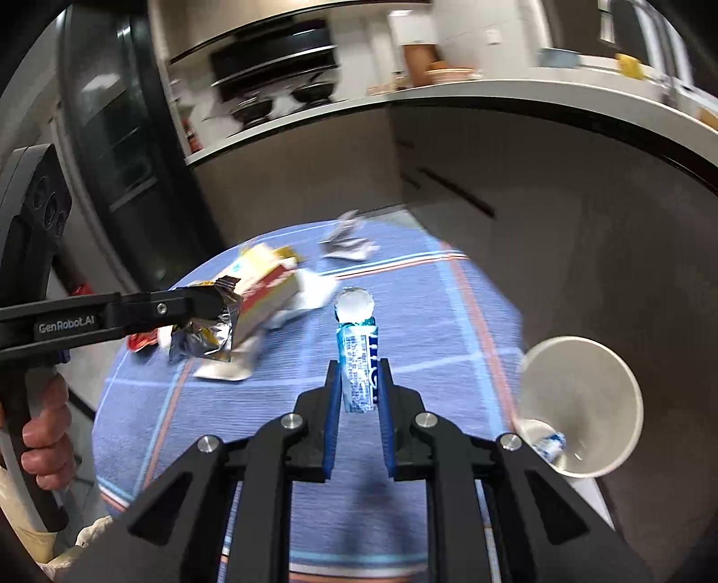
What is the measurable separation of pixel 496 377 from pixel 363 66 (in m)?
2.26

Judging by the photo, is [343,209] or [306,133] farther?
[343,209]

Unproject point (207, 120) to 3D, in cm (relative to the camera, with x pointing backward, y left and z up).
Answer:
(-157.0, 119.1, 137.9)

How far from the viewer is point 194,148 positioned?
154.1cm

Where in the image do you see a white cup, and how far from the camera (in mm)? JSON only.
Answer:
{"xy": [583, 403], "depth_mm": 318}

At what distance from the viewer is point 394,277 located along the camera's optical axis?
0.32 metres

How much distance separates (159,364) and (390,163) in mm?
1654

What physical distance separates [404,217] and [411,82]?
980 millimetres

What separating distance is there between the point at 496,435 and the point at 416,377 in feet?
0.27

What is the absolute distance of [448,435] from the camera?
2.80 inches

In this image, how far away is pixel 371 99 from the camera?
1301 millimetres

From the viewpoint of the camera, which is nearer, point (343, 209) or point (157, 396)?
point (157, 396)

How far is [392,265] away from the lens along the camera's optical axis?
0.34m

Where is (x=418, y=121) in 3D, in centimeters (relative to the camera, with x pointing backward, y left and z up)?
(-102.4, -25.4, 78.4)

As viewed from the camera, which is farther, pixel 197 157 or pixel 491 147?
pixel 197 157

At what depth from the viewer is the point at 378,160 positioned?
1.56 m

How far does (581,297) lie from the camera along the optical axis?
1.549 ft

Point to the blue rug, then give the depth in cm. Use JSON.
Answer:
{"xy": [404, 287], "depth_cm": 30.5}

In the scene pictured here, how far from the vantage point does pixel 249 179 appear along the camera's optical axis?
4.863ft
